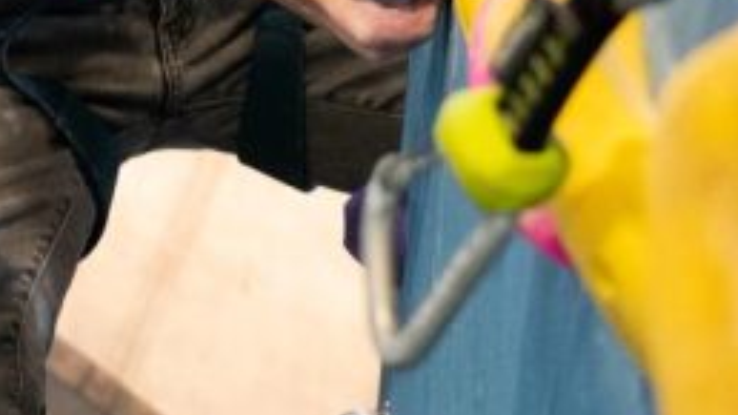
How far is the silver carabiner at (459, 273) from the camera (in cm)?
72.4
